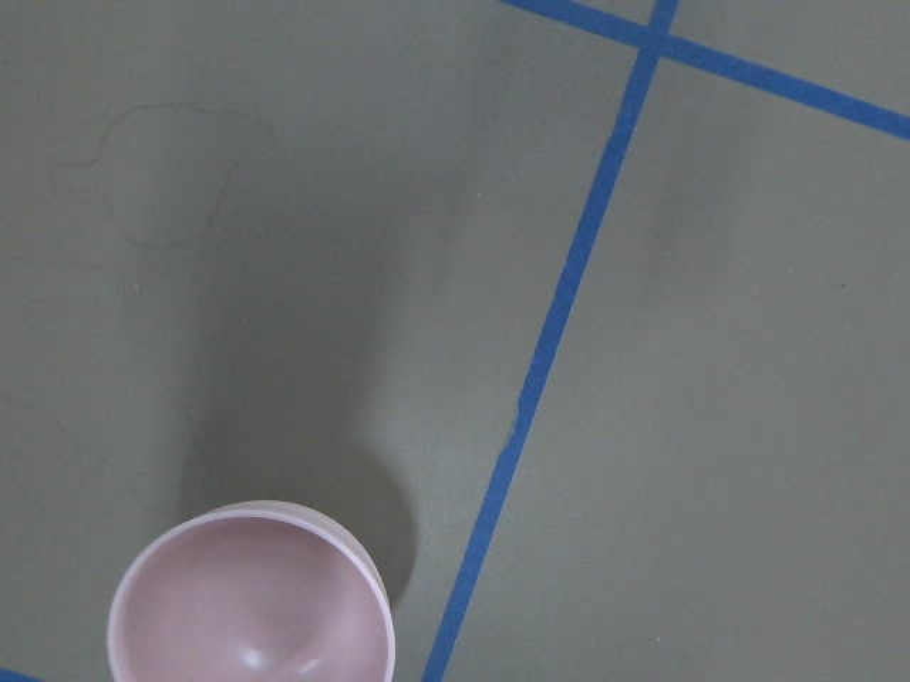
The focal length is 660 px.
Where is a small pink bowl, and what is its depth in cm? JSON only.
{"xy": [258, 590], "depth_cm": 32.5}
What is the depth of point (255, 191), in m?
0.311
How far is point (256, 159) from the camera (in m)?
0.309
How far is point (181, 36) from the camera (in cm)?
30.3
